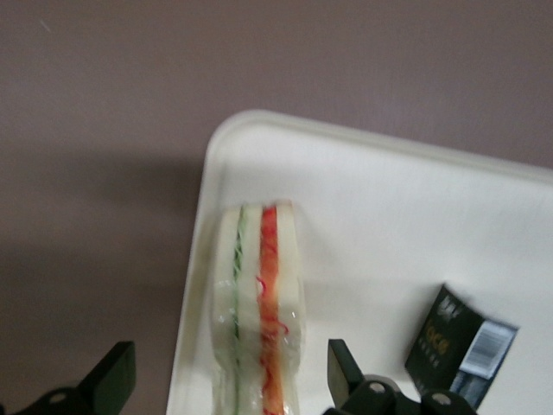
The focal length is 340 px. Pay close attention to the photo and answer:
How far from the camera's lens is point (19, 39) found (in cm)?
22.2

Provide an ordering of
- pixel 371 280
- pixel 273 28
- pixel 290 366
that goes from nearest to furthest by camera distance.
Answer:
pixel 290 366, pixel 273 28, pixel 371 280

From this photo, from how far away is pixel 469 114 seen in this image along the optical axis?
0.729ft

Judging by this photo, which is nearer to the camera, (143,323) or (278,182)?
(278,182)

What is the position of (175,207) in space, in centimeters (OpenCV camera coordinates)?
(-7.3, -0.3, 23.7)

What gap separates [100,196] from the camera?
0.238m

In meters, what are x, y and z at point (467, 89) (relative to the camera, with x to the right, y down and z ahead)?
(0.124, -0.081, 0.220)

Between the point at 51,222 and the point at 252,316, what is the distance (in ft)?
0.564

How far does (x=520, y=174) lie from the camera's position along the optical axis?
22.8 centimetres

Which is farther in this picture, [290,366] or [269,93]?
[269,93]

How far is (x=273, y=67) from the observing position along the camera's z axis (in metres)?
0.221

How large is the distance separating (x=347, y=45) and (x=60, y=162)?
0.697 feet

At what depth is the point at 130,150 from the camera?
232 mm

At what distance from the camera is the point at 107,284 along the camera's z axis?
0.248 m

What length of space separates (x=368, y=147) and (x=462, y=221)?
0.278ft

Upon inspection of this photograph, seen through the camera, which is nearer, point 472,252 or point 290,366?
point 290,366

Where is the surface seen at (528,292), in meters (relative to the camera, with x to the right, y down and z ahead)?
(0.180, 0.058, 0.240)

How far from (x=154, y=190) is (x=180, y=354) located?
122mm

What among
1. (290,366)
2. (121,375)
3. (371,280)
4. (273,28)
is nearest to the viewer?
(121,375)

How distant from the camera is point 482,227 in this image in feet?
0.766

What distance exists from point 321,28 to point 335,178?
0.319 feet

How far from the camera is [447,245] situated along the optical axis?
0.236 metres

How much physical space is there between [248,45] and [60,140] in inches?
5.72
